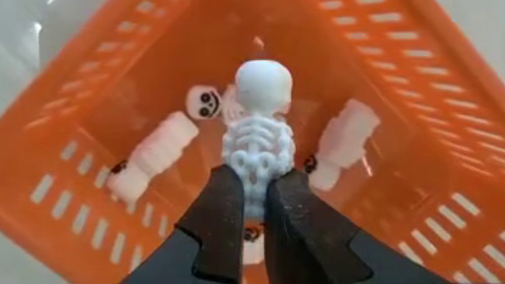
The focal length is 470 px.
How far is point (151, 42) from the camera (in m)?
0.158
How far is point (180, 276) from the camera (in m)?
0.061
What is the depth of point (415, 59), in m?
0.134
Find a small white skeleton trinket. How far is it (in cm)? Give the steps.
Pixel: (258, 147)
Endpoints: (258, 60), (258, 220)
Span in pixels = 220 - 60 = 160 px
True span ≈ 3.7 cm
Depth = focal length · true span / span in pixels = 470 · 3.7 / 160 = 10.9 cm
